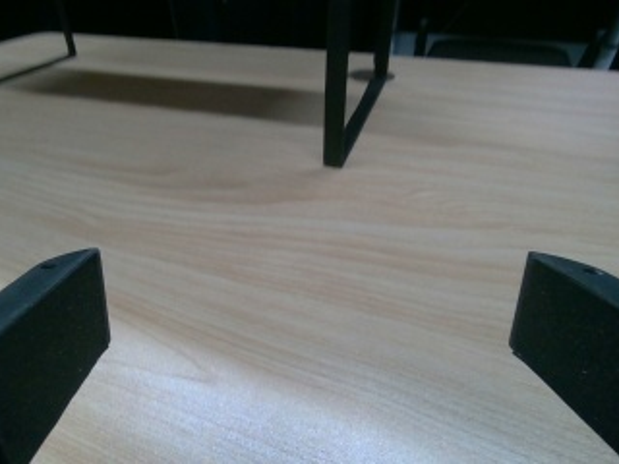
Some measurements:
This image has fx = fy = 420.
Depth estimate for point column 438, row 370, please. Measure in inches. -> 7.3 in
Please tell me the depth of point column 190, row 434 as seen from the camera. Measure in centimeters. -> 15.6 cm
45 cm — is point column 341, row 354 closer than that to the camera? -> Yep
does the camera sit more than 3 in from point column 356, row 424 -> Yep
